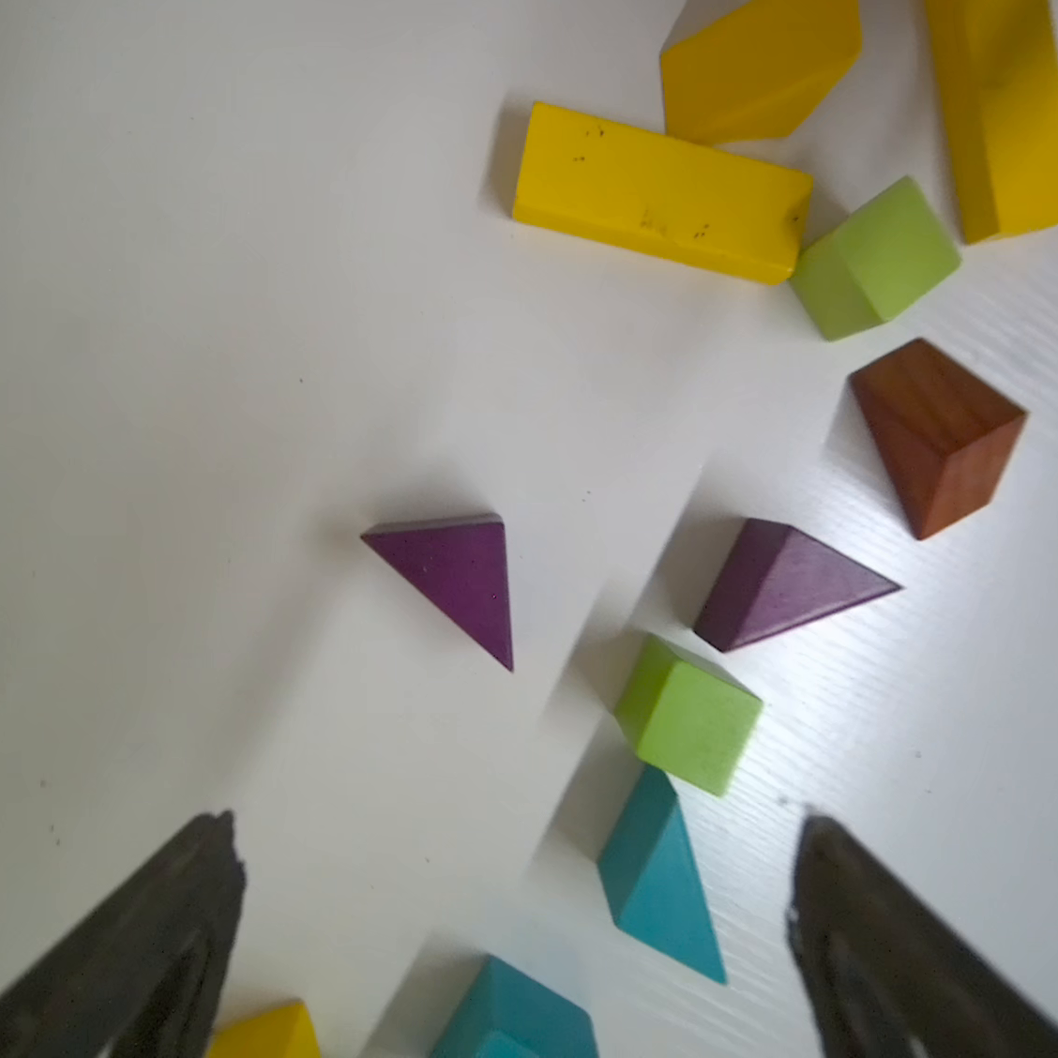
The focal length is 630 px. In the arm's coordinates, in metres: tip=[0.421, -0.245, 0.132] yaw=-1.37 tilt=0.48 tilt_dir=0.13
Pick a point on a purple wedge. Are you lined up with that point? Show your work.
Purple wedge: at (453, 574)
Going straight down, the gripper lands at: (503, 670)
Gap right in the image ≈ -0.015 m
Gap up in the image ≈ 0.028 m
Image right, in the arm's axes = (cos(yaw), sin(yaw)) = (cos(-1.37), sin(-1.37)) = (0.199, -0.980)
Image up, in the arm's axes = (-sin(yaw), cos(yaw)) = (0.980, 0.199)
Move = gap right × image right + gap up × image up = -0.015 × (0.199, -0.980) + 0.028 × (0.980, 0.199) = (0.024, 0.020) m
Goal = tip + move = (0.421, -0.245) + (0.024, 0.020) = (0.445, -0.225) m
Length of the move = √(0.024² + 0.020²) = 0.031 m
Lined up (within 0.02 m)? 0.031 ≥ 0.02, so no
